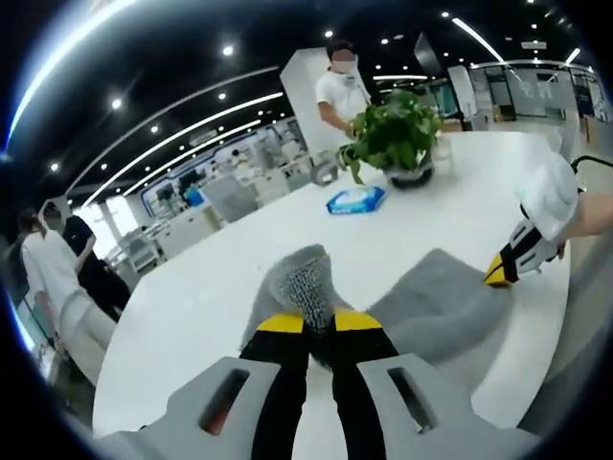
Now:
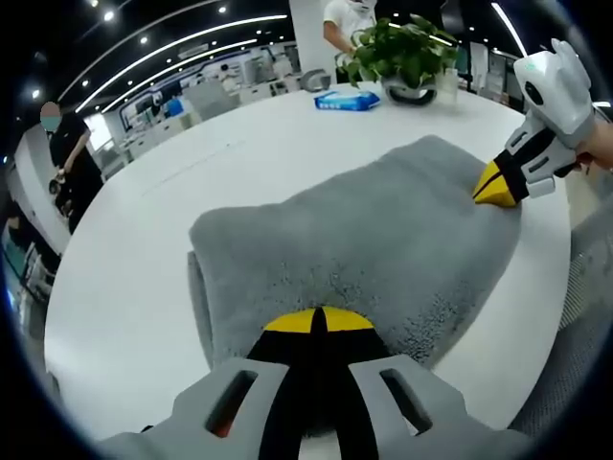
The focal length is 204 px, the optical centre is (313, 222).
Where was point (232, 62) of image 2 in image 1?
[242, 145]
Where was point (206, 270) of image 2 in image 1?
hidden
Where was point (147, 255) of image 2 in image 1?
hidden
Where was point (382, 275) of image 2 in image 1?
hidden
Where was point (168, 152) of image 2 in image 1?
[200, 262]
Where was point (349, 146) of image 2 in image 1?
[362, 269]
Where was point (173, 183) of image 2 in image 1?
[217, 307]
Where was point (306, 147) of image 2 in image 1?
hidden
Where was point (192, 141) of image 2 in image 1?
[218, 251]
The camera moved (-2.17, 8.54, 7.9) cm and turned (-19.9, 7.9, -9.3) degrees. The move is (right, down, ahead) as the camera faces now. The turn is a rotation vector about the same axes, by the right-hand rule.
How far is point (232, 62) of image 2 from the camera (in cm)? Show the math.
In image 1: (242, 145)
Lens distortion: too large to triangulate
Estimated depth ≈ 383.6 cm
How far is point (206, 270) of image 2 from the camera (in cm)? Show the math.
In image 1: hidden, so can't triangulate
Estimated depth ≈ 13.9 cm
